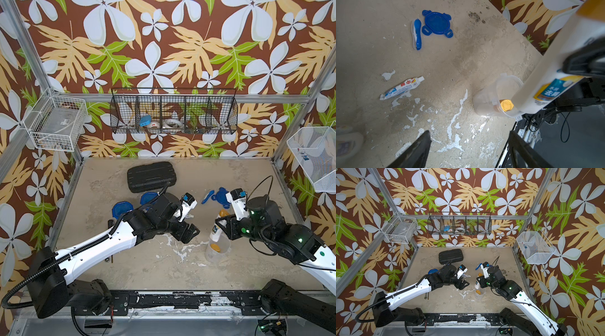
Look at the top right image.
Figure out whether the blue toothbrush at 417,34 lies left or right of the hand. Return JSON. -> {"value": "left"}
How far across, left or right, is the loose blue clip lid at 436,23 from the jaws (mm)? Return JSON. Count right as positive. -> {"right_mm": -117}
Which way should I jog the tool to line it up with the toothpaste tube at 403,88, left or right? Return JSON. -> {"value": "left"}
